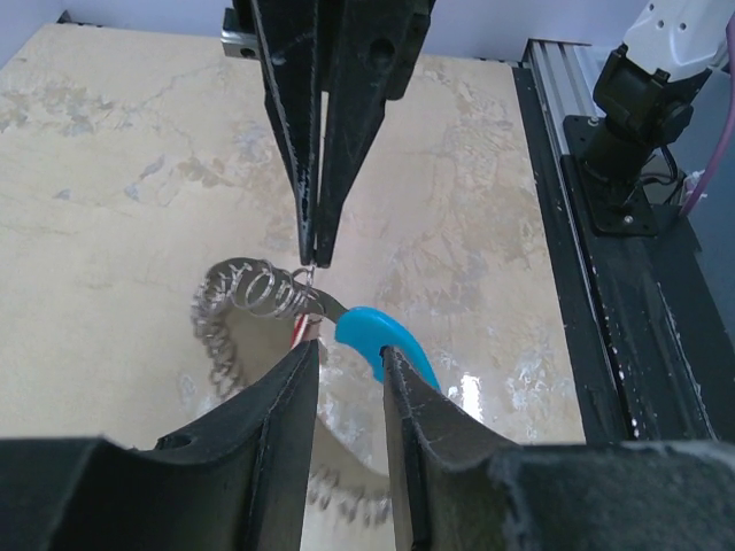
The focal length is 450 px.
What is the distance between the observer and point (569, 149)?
55.7cm

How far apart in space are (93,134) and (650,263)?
647mm

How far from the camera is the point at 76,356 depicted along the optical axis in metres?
0.377

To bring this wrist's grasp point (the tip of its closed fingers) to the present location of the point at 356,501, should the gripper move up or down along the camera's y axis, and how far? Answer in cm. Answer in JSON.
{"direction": "down", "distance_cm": 13.9}

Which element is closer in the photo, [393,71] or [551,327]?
[393,71]

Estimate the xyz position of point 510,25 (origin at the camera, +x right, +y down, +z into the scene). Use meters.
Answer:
(0.209, -0.390, 0.683)

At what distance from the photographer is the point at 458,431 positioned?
3.15 inches

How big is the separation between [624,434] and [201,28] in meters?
0.797

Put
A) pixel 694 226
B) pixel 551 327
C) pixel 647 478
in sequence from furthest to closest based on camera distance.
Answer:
pixel 694 226 → pixel 551 327 → pixel 647 478

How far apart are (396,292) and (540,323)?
0.138 meters

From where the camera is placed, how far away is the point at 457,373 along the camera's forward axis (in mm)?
388

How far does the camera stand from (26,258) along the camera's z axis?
0.429 m

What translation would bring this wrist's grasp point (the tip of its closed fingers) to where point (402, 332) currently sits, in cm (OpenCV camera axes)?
(1.9, -0.3, 3.0)

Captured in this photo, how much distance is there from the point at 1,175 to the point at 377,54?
54.3 cm

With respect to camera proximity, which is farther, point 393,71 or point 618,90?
point 618,90

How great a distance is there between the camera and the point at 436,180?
1.706 feet

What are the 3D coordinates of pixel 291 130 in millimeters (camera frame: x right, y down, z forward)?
(-27, -49, 146)

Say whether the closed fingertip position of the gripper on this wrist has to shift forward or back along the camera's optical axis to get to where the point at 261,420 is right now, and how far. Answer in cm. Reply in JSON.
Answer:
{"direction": "back", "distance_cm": 6.5}

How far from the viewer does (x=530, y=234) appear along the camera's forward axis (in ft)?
1.580

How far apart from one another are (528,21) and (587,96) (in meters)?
0.161

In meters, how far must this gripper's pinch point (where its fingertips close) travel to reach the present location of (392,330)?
0.033

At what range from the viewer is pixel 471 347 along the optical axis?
40.2 cm

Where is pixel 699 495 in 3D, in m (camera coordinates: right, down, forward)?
(0.023, 0.015, 0.032)

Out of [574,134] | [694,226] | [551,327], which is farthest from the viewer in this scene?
[574,134]

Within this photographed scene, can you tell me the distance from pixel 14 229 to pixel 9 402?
0.192 meters

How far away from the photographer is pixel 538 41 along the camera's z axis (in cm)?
70.3

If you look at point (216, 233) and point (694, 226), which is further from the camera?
point (694, 226)
